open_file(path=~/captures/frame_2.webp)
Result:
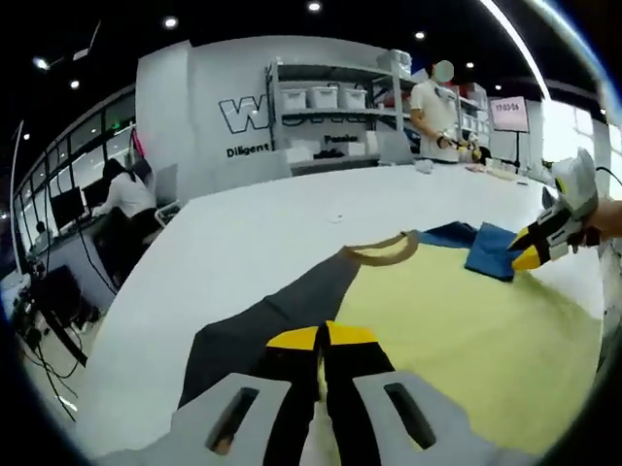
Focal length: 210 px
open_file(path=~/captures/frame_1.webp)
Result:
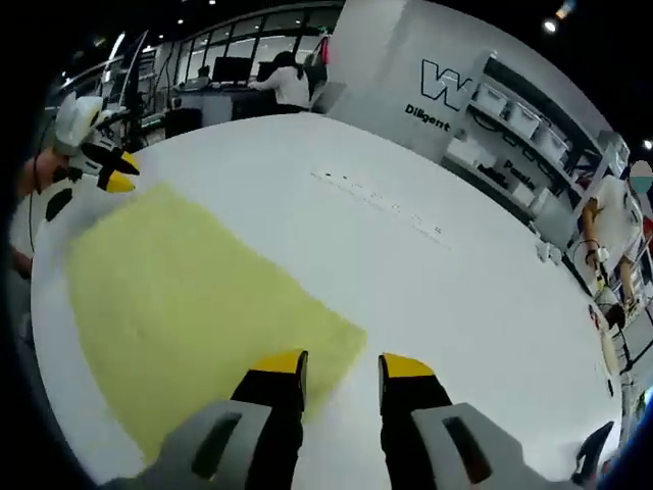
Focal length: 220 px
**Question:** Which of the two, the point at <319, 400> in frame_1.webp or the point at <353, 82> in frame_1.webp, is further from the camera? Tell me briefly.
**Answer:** Looks like the point at <353, 82> in frame_1.webp.

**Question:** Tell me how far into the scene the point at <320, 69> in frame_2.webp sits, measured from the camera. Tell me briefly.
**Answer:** It's 182.4 cm away.

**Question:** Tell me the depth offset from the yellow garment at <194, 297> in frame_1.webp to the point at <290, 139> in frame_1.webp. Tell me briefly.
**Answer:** The gap is 34.8 cm.

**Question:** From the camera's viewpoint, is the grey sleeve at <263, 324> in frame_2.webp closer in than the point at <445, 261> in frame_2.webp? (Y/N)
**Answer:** Y

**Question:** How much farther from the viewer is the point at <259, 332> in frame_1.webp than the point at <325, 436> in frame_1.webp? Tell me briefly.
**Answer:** The point at <259, 332> in frame_1.webp is farther by 4.3 cm.

